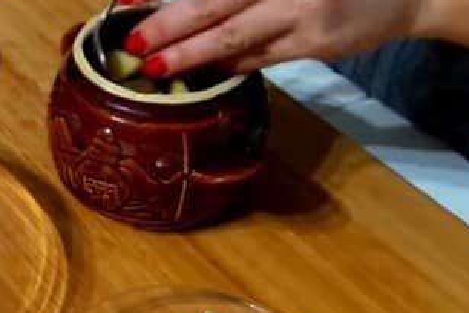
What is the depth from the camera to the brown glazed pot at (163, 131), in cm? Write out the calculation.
Edges: (150, 5), (148, 229)
True size across the line of sight: about 15.9 cm
Size in pixels = sqrt((150 - 148)^2 + (229 - 5)^2) = 224 px
Focal length: about 1090 px
Depth = focal length * true size / size in pixels = 1090 * 15.9 / 224 = 77.4 cm
